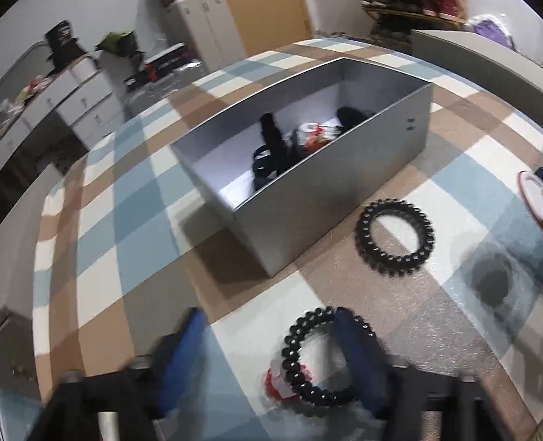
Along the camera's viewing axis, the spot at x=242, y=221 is 10.8 cm out.
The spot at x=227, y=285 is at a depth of 15.5 cm.
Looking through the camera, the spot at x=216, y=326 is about 13.9 cm away.
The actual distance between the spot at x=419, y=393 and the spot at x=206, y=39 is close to 164.0 cm.
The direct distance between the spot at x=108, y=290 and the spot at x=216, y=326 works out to 11.6 cm.
